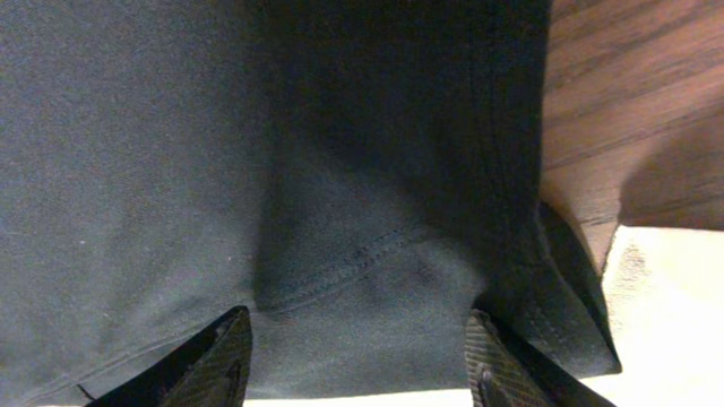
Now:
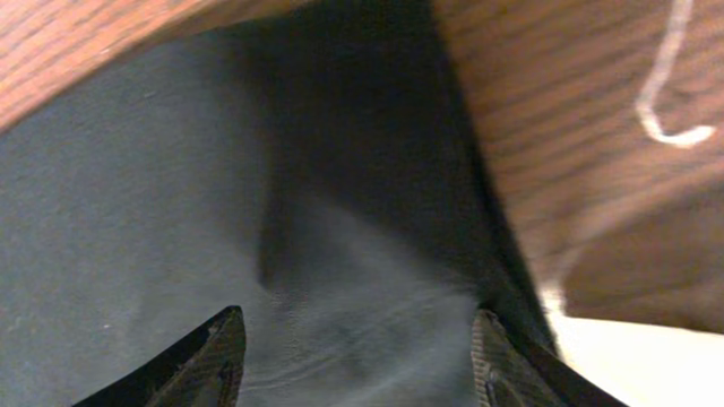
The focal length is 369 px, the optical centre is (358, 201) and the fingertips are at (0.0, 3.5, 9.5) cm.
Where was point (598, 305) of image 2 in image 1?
[659, 212]
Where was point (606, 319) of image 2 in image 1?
[669, 229]
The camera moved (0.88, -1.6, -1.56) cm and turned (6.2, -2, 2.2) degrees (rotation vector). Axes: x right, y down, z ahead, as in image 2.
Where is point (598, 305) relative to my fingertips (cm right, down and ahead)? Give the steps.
Match in image 1: (659, 212)
Lens distortion: small
With the camera's turn undone = (659, 212) rotated by (-6.2, 2, -2.2) degrees = (684, 241)
Shift in x = 684 - 598 = 86 px
Pixels from centre = 684 - 358 = 326 px
Depth = (focal length * move right - pixels from centre * move ahead) / shift = (369 * 0.88 - 326 * (-1.56)) / 86 = (324.72 - (-508.56)) / 86 = 833.28 / 86 = 9.7 cm
Right of the camera = (x - centre x) * depth / focal length = (598 - 358) * 9.7 / 369 = 6.3 cm
Down from the camera = (y - centre y) * depth / focal length = (305 - 201) * 9.7 / 369 = 2.7 cm
Offset = (right, down, depth) - fingertips = (6.3, 2.7, 9.7) - (0.0, 3.5, 9.5) = (6.3, -0.8, 0.2) cm
Between the fingers? no
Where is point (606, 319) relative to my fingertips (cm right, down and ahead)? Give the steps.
Match in image 1: (669, 229)
Lens distortion: small
With the camera's turn undone = (669, 229) rotated by (-6.2, 2, -2.2) degrees = (698, 258)
Shift in x = 698 - 606 = 92 px
Pixels from centre = 698 - 358 = 340 px
Depth = (focal length * move right - pixels from centre * move ahead) / shift = (369 * 0.88 - 340 * (-1.56)) / 92 = (324.72 - (-530.4)) / 92 = 855.12 / 92 = 9.3 cm
Right of the camera = (x - centre x) * depth / focal length = (606 - 358) * 9.3 / 369 = 6.3 cm
Down from the camera = (y - centre y) * depth / focal length = (319 - 201) * 9.3 / 369 = 3.0 cm
Offset = (right, down, depth) - fingertips = (6.3, 3.0, 9.3) - (0.0, 3.5, 9.5) = (6.3, -0.5, -0.2) cm
Between the fingers? no
